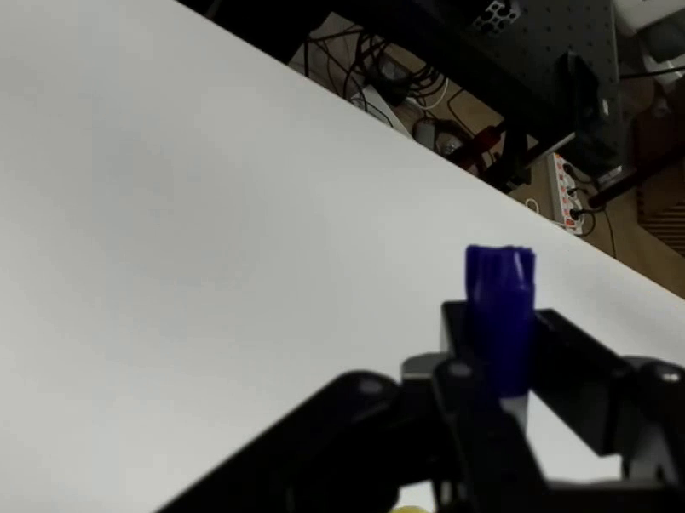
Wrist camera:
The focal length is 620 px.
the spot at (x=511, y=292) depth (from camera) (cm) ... 16
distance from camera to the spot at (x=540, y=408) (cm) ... 44
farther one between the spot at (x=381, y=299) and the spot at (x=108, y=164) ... spot at (x=381, y=299)
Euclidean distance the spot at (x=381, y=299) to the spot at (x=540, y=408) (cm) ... 14
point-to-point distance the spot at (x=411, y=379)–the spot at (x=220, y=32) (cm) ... 37
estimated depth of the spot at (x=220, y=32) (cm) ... 44
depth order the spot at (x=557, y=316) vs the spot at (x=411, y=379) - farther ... spot at (x=557, y=316)
